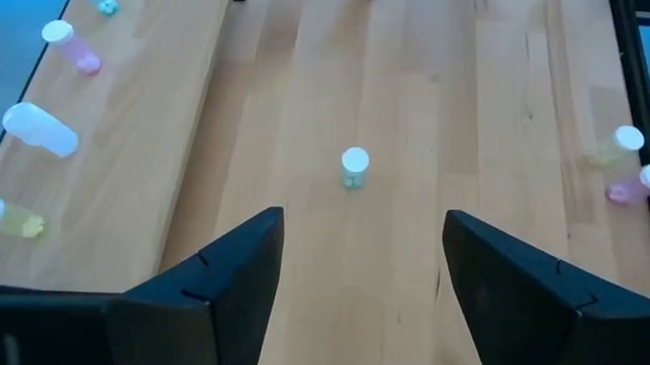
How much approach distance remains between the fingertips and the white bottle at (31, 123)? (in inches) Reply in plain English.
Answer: The remaining forward travel before the fingers are even with the white bottle at (31, 123) is 9.5 in.
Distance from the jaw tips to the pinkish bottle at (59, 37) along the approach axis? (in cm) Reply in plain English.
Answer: In the gripper's forward direction, the gap from the tips to the pinkish bottle at (59, 37) measures 30.2 cm.
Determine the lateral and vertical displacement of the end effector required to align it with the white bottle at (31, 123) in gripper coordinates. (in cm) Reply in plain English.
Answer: The in-plane displacement from the gripper axis to the white bottle at (31, 123) amounts to 28.7 cm left and 3.2 cm down.
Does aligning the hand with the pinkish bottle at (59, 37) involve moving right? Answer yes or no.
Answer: no
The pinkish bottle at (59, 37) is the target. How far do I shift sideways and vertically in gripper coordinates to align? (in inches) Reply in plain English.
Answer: The in-plane displacement from the gripper axis to the pinkish bottle at (59, 37) amounts to 11.1 in left and 1.7 in up.
